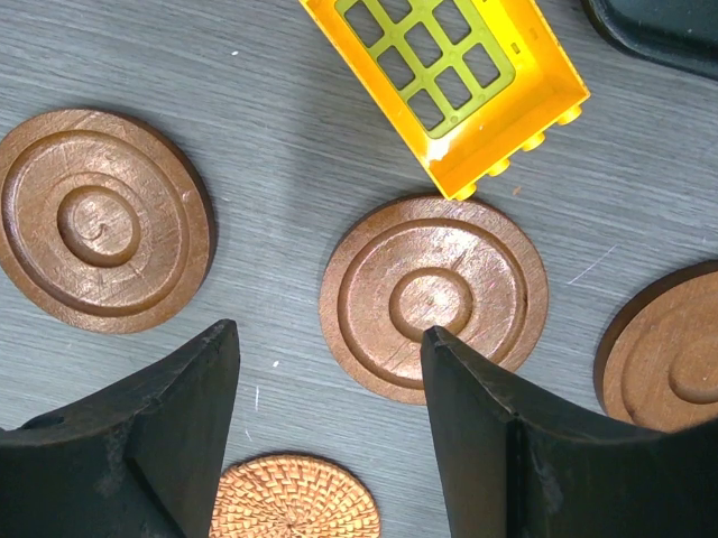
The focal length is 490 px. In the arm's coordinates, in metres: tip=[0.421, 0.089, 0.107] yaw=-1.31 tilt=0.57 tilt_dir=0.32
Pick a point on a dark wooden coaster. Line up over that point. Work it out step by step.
Dark wooden coaster: pixel (706, 353)
Going straight down, the gripper lands at: (337, 260)
Offset right in the picture ≈ 0.184 m
Offset up in the picture ≈ -0.047 m
Picture right, in the arm's axes = (cos(yaw), sin(yaw)) = (cos(-1.31), sin(-1.31)) = (0.258, -0.966)
Picture up, in the arm's axes = (-sin(yaw), cos(yaw)) = (0.966, 0.258)
Move = offset right * picture right + offset up * picture up = 0.184 * (0.258, -0.966) + (-0.047) * (0.966, 0.258) = (0.002, -0.190) m
Target = tip + move = (0.421, 0.089) + (0.002, -0.190) = (0.423, -0.101) m
Distance to move = sqrt(0.002^2 + (-0.190)^2) = 0.190 m
Lined up before the move (within 0.02 m)? 0.190 >= 0.02, so no
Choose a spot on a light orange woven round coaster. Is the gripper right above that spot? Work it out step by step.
Light orange woven round coaster: pixel (286, 498)
Going straight down, the gripper lands at: (337, 260)
Offset right in the picture ≈ -0.031 m
Offset up in the picture ≈ -0.150 m
Picture right, in the arm's axes = (cos(yaw), sin(yaw)) = (cos(-1.31), sin(-1.31)) = (0.258, -0.966)
Picture up, in the arm's axes = (-sin(yaw), cos(yaw)) = (0.966, 0.258)
Move = offset right * picture right + offset up * picture up = -0.031 * (0.258, -0.966) + (-0.150) * (0.966, 0.258) = (-0.153, -0.009) m
Target = tip + move = (0.421, 0.089) + (-0.153, -0.009) = (0.268, 0.080) m
Distance to move = sqrt((-0.153)^2 + (-0.009)^2) = 0.153 m
Lined up (within 0.02 m)? 0.153 >= 0.02, so no
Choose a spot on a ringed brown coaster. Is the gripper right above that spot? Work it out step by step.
Ringed brown coaster: pixel (98, 212)
Going straight down, the gripper lands at: (337, 260)
Offset right in the picture ≈ -0.115 m
Offset up in the picture ≈ 0.021 m
Picture right, in the arm's axes = (cos(yaw), sin(yaw)) = (cos(-1.31), sin(-1.31)) = (0.258, -0.966)
Picture up, in the arm's axes = (-sin(yaw), cos(yaw)) = (0.966, 0.258)
Move = offset right * picture right + offset up * picture up = -0.115 * (0.258, -0.966) + 0.021 * (0.966, 0.258) = (-0.009, 0.117) m
Target = tip + move = (0.421, 0.089) + (-0.009, 0.117) = (0.412, 0.206) m
Distance to move = sqrt((-0.009)^2 + 0.117^2) = 0.117 m
Lined up (within 0.02 m)? 0.117 >= 0.02, so no
